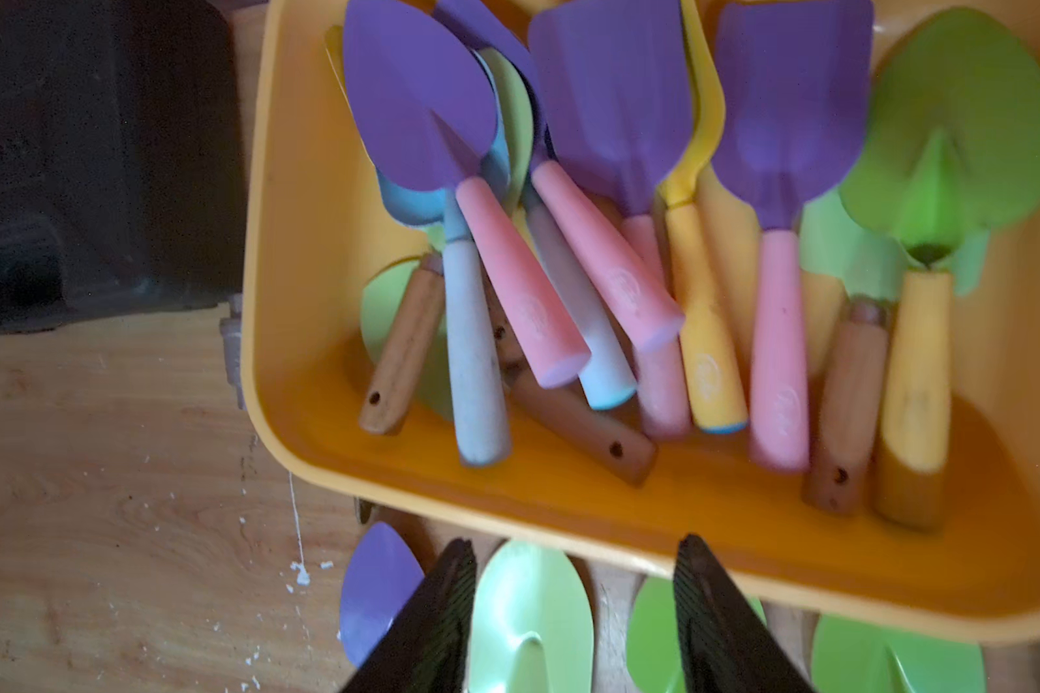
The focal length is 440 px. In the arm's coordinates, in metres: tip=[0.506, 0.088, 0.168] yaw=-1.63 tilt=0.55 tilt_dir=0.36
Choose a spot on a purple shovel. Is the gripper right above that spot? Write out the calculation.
Purple shovel: at (791, 49)
Spot straight below the gripper: (636, 439)
Gap right in the picture ≈ 0.068 m
Gap up in the picture ≈ 0.164 m
Picture right, in the arm's axes = (cos(yaw), sin(yaw)) = (cos(-1.63), sin(-1.63)) = (-0.059, -0.998)
Picture up, in the arm's axes = (-sin(yaw), cos(yaw)) = (0.998, -0.059)
Move = gap right × picture right + gap up × picture up = 0.068 × (-0.059, -0.998) + 0.164 × (0.998, -0.059) = (0.160, -0.078) m
Target = tip + move = (0.506, 0.088) + (0.160, -0.078) = (0.666, 0.010) m
Distance to move = √(0.160² + (-0.078)²) = 0.178 m
Lined up (within 0.02 m)? 0.178 ≥ 0.02, so no
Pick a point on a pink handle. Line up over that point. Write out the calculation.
Pink handle: at (556, 350)
Spot straight below the gripper: (636, 439)
Gap right in the picture ≈ -0.028 m
Gap up in the picture ≈ 0.039 m
Picture right, in the arm's axes = (cos(yaw), sin(yaw)) = (cos(-1.63), sin(-1.63)) = (-0.059, -0.998)
Picture up, in the arm's axes = (-sin(yaw), cos(yaw)) = (0.998, -0.059)
Move = gap right × picture right + gap up × picture up = -0.028 × (-0.059, -0.998) + 0.039 × (0.998, -0.059) = (0.041, 0.026) m
Target = tip + move = (0.506, 0.088) + (0.041, 0.026) = (0.547, 0.114) m
Distance to move = √(0.041² + 0.026²) = 0.049 m
Already lined up (within 0.02 m)? 0.049 ≥ 0.02, so no
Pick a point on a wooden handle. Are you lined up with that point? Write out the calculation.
Wooden handle: at (400, 366)
Spot straight below the gripper: (636, 439)
Gap right in the picture ≈ -0.117 m
Gap up in the picture ≈ 0.029 m
Picture right, in the arm's axes = (cos(yaw), sin(yaw)) = (cos(-1.63), sin(-1.63)) = (-0.059, -0.998)
Picture up, in the arm's axes = (-sin(yaw), cos(yaw)) = (0.998, -0.059)
Move = gap right × picture right + gap up × picture up = -0.117 × (-0.059, -0.998) + 0.029 × (0.998, -0.059) = (0.036, 0.115) m
Target = tip + move = (0.506, 0.088) + (0.036, 0.115) = (0.542, 0.203) m
Distance to move = √(0.036² + 0.115²) = 0.121 m
Lined up (within 0.02 m)? 0.121 ≥ 0.02, so no
